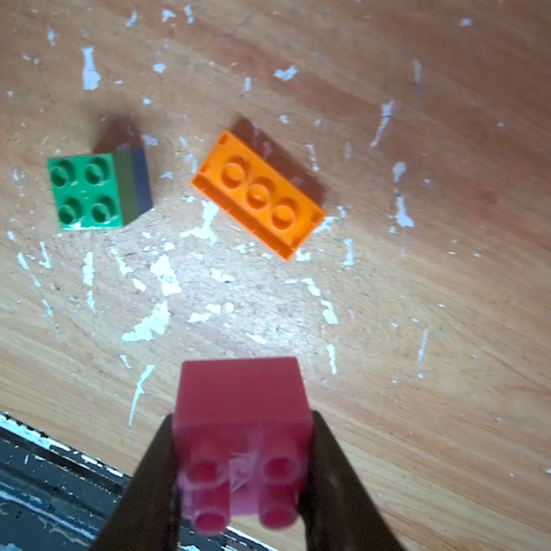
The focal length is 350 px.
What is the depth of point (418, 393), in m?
0.21
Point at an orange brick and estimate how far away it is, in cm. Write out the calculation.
Location: (238, 180)
Opposite edges: (207, 155), (306, 238)
Size in the image = √((306 − 207)² + (238 − 155)²) = 129 px
True size ≈ 6.5 cm
Distance from the camera = focal length × true size / size in the image = 350 × 6.5 / 129 = 17.6 cm
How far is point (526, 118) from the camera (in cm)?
16.5
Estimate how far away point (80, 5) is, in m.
0.17
